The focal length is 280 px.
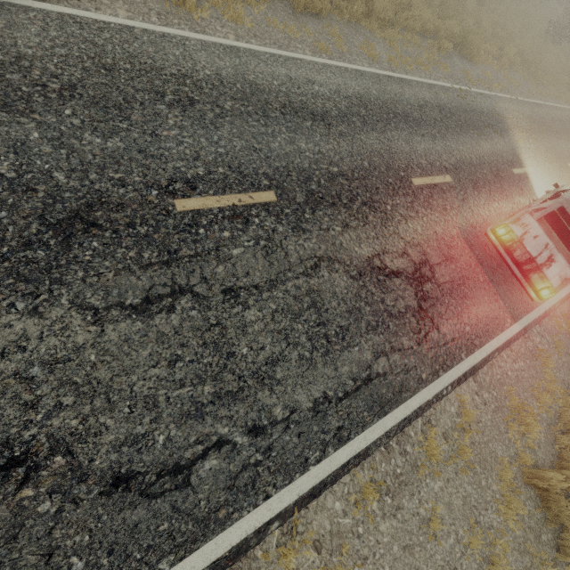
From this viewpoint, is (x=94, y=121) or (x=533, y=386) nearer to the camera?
(x=94, y=121)

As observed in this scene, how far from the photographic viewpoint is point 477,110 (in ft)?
31.1

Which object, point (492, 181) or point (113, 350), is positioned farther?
point (492, 181)

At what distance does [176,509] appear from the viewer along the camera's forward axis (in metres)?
2.64

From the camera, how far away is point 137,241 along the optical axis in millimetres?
3301

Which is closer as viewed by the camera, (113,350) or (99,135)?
(113,350)

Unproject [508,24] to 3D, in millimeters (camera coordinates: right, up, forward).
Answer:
(12684, 14811, 16203)

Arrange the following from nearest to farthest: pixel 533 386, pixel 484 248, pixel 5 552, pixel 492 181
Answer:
pixel 5 552 < pixel 533 386 < pixel 484 248 < pixel 492 181

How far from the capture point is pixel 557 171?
10320 millimetres

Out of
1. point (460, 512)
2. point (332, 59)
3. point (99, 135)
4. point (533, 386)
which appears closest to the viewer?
point (99, 135)

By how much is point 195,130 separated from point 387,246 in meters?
3.65

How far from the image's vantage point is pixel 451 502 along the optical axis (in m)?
4.02

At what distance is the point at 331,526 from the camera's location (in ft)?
10.7

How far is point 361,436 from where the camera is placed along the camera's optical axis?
3.66 m

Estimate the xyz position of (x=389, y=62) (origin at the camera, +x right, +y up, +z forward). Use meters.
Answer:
(3.16, 6.71, 8.61)

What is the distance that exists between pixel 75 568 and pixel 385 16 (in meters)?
13.7

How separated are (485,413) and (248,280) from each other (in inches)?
185

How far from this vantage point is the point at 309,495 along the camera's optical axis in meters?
3.21

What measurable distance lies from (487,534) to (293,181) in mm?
5982

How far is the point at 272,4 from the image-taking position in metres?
7.07

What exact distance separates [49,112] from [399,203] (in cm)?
560

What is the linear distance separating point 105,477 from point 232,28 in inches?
313

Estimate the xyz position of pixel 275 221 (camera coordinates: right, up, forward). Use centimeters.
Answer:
(-14, 95, 423)
